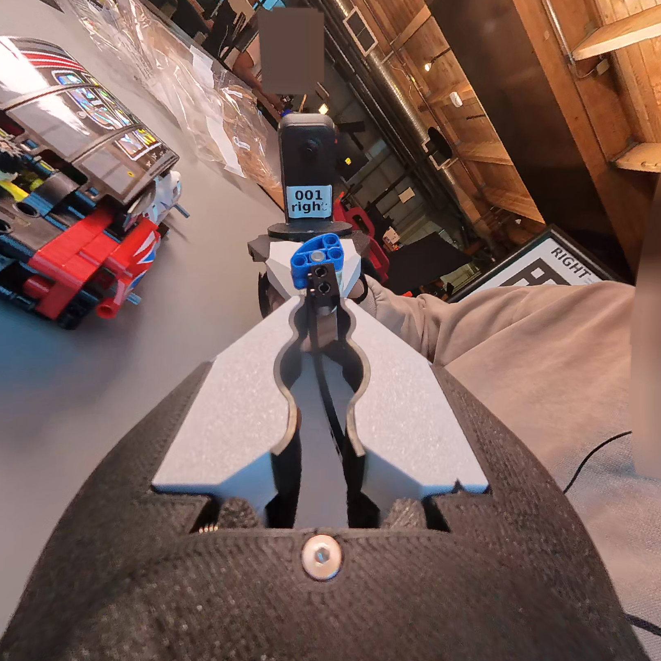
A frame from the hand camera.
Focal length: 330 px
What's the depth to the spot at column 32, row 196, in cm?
12.3cm
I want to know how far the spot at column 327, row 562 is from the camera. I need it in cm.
5.2cm
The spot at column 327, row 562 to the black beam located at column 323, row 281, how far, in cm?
9.9cm
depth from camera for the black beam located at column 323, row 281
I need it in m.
0.134m
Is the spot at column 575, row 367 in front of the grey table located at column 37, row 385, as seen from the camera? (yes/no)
no
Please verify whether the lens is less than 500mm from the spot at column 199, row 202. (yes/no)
yes
